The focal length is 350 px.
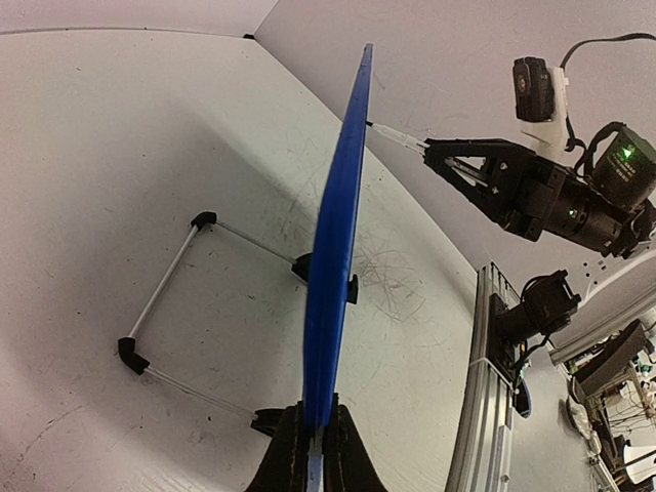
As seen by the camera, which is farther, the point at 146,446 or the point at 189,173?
the point at 189,173

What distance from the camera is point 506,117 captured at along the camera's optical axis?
56.7 centimetres

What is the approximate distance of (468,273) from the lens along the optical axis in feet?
2.117

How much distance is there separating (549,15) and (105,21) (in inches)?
29.80

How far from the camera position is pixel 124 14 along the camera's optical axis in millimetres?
410

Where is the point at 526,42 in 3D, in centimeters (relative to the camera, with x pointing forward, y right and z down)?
(49.5, 38.3, -36.3)

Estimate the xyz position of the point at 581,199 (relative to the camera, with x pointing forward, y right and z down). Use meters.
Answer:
(0.243, 0.228, -0.035)

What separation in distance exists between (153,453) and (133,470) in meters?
0.017

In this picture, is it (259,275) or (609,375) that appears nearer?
(259,275)

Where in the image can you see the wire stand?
[201,219]

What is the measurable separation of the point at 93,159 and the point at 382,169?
0.525 meters

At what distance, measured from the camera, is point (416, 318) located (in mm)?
430

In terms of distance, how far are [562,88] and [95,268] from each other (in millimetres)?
383

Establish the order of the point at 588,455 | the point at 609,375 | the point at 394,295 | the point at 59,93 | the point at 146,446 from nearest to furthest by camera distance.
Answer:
the point at 146,446 < the point at 59,93 < the point at 394,295 < the point at 588,455 < the point at 609,375

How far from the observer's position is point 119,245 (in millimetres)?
234

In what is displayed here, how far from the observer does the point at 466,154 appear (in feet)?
0.843

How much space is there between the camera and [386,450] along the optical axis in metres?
0.272

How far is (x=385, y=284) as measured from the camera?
43.0 centimetres
